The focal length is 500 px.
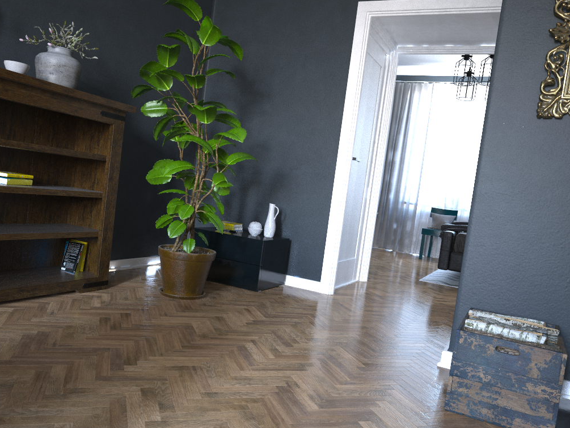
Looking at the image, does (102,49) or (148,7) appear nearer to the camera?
(102,49)

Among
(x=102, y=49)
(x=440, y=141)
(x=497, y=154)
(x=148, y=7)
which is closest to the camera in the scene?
(x=497, y=154)

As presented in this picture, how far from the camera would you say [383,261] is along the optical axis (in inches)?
263

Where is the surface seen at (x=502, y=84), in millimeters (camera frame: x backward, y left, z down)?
(-2431, -1043, -619)

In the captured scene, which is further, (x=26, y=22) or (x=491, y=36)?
(x=491, y=36)

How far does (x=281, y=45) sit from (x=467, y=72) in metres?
3.17

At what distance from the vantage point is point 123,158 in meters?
3.77

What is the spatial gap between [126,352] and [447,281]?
4232 millimetres

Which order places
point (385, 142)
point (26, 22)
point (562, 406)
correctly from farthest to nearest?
1. point (385, 142)
2. point (26, 22)
3. point (562, 406)

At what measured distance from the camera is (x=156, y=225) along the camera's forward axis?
3289 mm

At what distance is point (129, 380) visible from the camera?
6.11 feet

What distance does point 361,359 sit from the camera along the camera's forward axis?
247 centimetres

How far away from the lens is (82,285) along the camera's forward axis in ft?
9.92

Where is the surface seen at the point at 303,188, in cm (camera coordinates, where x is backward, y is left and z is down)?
(-411, -15, -21)

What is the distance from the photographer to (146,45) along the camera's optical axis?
12.6 feet

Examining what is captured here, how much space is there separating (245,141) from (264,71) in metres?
0.61

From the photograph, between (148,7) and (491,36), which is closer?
(148,7)

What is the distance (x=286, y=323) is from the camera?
9.67ft

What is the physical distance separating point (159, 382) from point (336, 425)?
2.21 feet

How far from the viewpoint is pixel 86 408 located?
1601 mm

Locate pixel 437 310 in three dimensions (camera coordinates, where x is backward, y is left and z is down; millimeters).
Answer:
(-3885, -1181, 749)

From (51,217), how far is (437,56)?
20.1 ft

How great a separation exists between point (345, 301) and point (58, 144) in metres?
2.27
